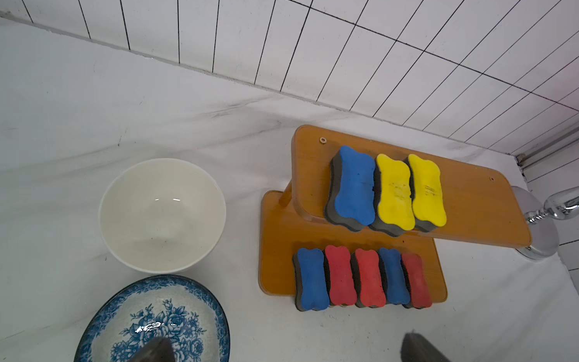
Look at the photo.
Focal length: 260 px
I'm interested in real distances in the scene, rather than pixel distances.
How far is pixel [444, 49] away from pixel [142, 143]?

About 502 mm.

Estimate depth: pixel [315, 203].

Somewhere near 228 mm.

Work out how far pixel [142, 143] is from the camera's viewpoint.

Approximately 348 mm.

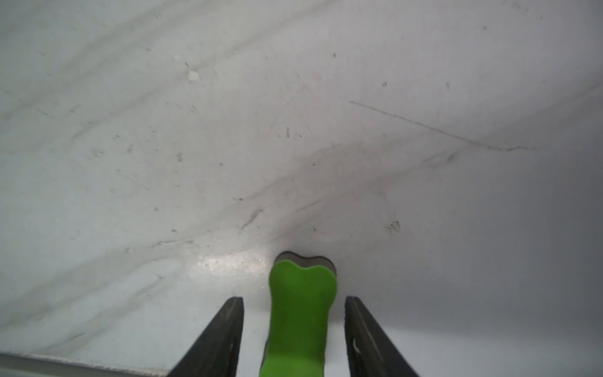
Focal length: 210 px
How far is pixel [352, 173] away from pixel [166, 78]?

About 126 mm.

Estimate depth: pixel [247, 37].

Somewhere near 125 mm.

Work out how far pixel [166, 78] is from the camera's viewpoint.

Approximately 132 mm.

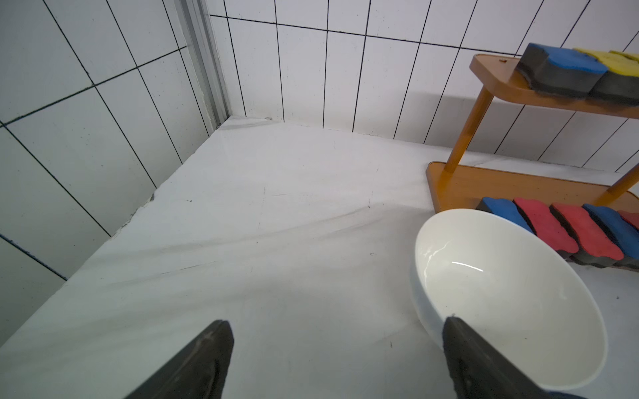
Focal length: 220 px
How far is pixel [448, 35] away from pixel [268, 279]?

About 374 mm.

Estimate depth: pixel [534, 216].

Somewhere near 249 mm.

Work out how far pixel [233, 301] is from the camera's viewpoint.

Approximately 187 mm.

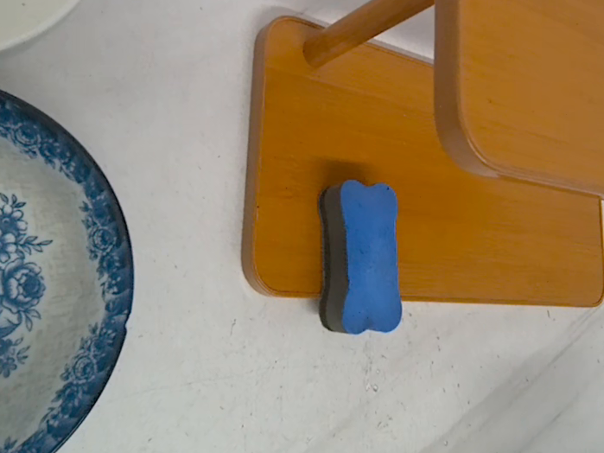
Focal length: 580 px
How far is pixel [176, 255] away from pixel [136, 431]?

About 71 mm.

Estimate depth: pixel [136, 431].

Somewhere near 259 mm.

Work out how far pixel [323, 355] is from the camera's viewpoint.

Approximately 312 mm.

